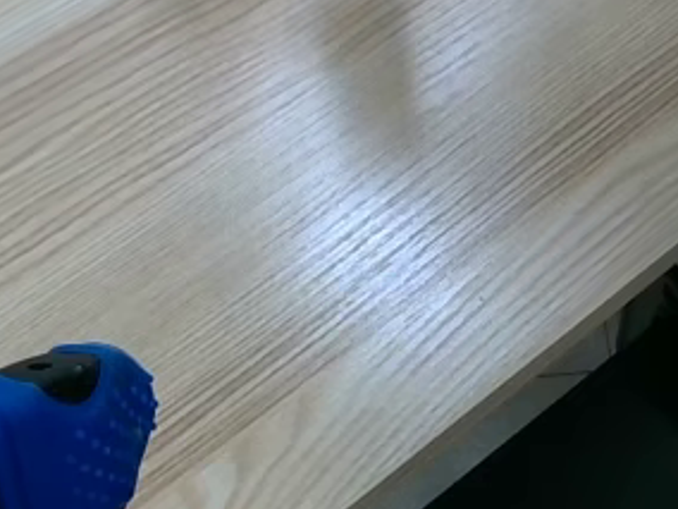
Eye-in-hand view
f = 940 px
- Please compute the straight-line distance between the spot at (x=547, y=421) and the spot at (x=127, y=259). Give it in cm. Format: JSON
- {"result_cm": 27.3}
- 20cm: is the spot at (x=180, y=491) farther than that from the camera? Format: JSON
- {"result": true}
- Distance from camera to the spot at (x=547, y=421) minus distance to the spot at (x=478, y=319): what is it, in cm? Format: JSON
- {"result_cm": 21.5}
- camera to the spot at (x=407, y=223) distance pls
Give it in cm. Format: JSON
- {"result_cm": 29.3}
